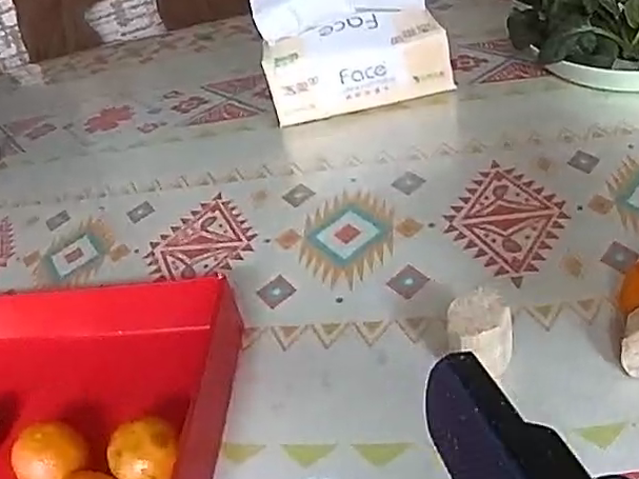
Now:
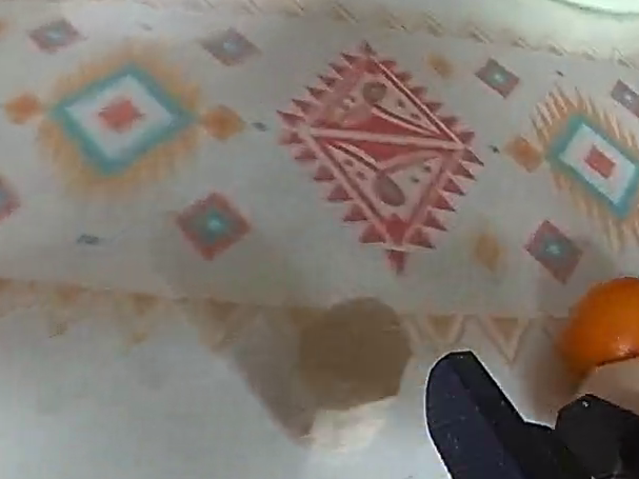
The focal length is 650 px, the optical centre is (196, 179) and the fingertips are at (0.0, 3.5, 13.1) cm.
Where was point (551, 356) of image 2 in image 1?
[616, 314]
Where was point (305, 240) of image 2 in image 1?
[462, 280]
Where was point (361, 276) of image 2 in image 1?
[495, 293]
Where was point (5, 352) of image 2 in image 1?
[298, 361]
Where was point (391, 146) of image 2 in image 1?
[511, 220]
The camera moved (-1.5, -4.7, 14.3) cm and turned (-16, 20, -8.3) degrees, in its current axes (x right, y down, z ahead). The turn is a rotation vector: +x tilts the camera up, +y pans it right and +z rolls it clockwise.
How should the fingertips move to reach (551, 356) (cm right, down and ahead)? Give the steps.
Match in image 1: (616, 314)
Lens distortion: too large to triangulate
Estimated depth ≈ 16.6 cm
Right of the camera ≈ 10.5 cm
Down from the camera ≈ 5.2 cm
From the fingertips = (right, down, depth) − fingertips = (10.5, 5.2, 16.6) − (0.0, 3.5, 13.1) = (10.5, 1.7, 3.5) cm
Between the fingers? no
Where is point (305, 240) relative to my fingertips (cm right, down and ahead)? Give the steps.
Match in image 1: (462, 280)
Lens distortion: too large to triangulate
Estimated depth ≈ 19.2 cm
Right of the camera = (x − centre x) × depth / focal length = (305 − 196) × 19.2 / 650 = 3.2 cm
Down from the camera = (y − centre y) × depth / focal length = (240 − 179) × 19.2 / 650 = 1.8 cm
From the fingertips = (right, down, depth) − fingertips = (3.2, 1.8, 19.2) − (0.0, 3.5, 13.1) = (3.2, -1.7, 6.1) cm
Between the fingers? no
